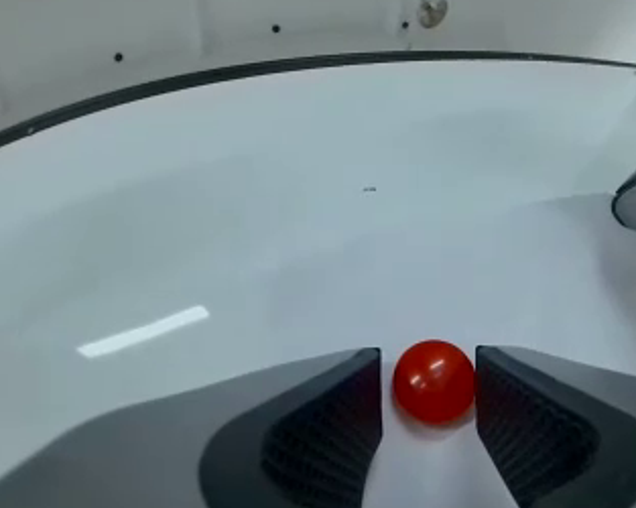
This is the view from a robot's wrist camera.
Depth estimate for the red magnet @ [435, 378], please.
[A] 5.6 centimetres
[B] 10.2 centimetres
[B] 10.2 centimetres
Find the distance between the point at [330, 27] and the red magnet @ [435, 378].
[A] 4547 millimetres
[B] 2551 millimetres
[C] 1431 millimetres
[B] 2551 millimetres
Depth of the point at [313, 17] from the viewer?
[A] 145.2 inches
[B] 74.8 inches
[B] 74.8 inches
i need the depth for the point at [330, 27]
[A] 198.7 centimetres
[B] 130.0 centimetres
[A] 198.7 centimetres
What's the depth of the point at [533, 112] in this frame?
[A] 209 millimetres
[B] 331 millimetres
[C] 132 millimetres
[A] 209 millimetres
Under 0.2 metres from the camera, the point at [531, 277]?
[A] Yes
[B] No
[A] Yes
